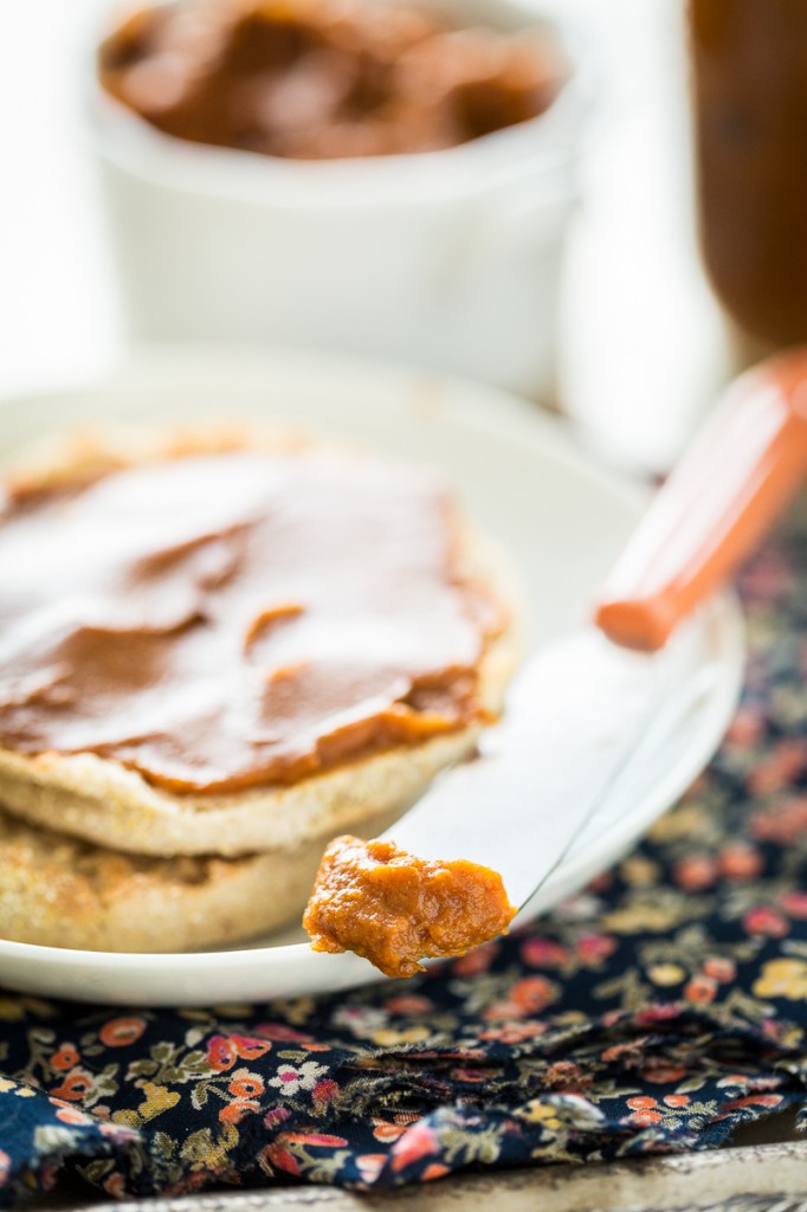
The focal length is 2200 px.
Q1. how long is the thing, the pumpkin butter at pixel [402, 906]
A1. It comes to about 3.1 centimeters.

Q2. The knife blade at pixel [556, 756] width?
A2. Around 2.4 centimeters across.

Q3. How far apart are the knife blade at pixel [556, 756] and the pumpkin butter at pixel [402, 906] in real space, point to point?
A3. 4.8 centimeters

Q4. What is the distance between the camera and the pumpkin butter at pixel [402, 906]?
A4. I'd say 33.2 centimeters.

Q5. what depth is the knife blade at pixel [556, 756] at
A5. Roughly 36.7 centimeters.

